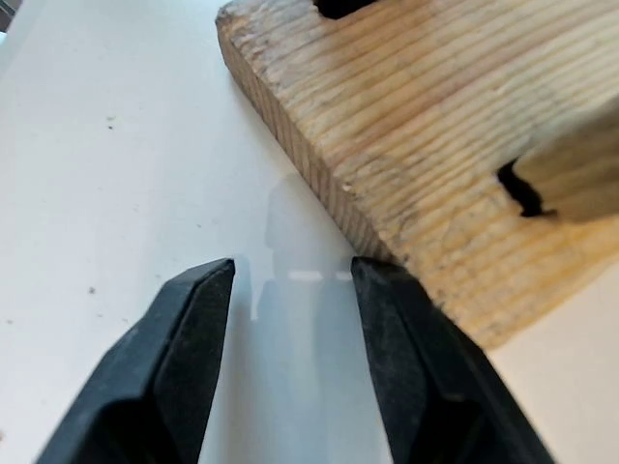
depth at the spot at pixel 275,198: 4.7 inches
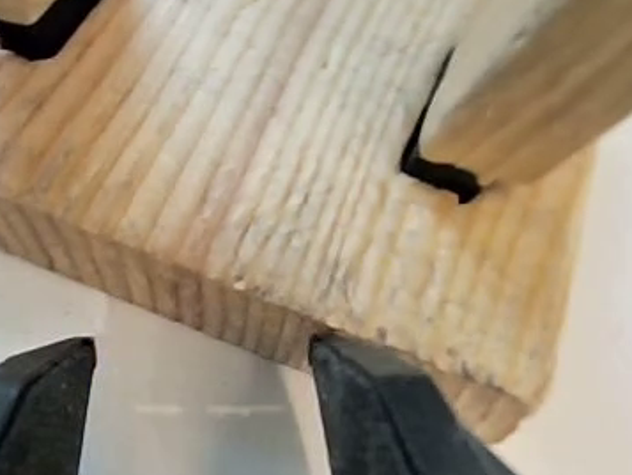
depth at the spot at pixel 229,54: 4.9 inches
